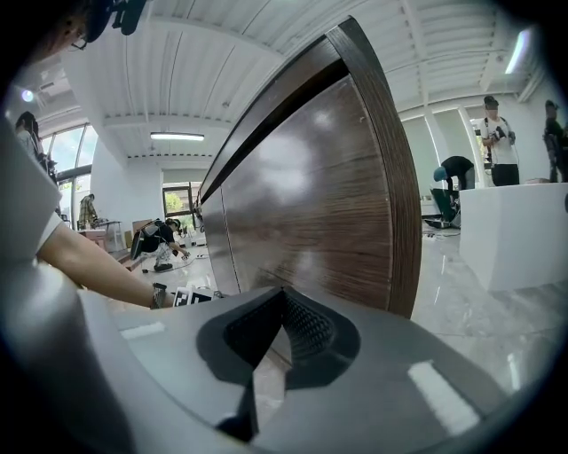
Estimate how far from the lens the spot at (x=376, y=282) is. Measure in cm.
The spot at (x=376, y=282) sits about 9 cm away.
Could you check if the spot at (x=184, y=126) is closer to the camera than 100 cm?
no
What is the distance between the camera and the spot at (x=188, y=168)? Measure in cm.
Around 374 cm.
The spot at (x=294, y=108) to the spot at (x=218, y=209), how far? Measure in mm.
Somewhere around 350 mm.
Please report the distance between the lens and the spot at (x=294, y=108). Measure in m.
That's 0.14 m.
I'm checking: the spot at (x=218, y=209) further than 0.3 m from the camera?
yes
